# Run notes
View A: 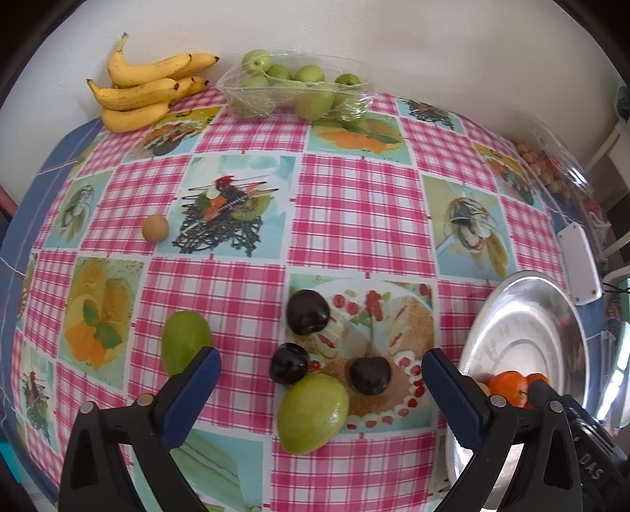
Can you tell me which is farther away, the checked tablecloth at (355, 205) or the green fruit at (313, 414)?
The checked tablecloth.
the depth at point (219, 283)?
About 17.3 cm.
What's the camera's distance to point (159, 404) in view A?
About 6.1 cm.
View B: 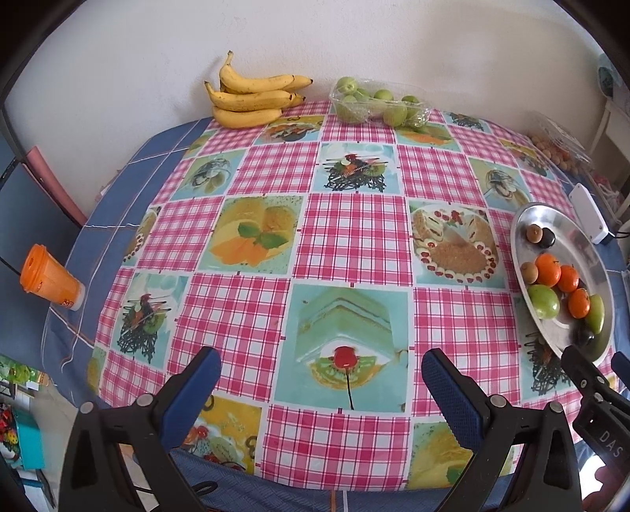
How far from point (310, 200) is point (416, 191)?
About 14.0 cm.
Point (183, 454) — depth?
About 16.1 cm.
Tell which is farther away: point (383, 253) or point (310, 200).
Point (310, 200).
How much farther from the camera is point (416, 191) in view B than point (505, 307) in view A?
11.4 cm.
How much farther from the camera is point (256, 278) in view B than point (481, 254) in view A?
5.0 cm.
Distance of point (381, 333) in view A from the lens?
About 17.0 cm.
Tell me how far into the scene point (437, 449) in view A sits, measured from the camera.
About 13.8 cm.
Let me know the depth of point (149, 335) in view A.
About 15.4 cm.
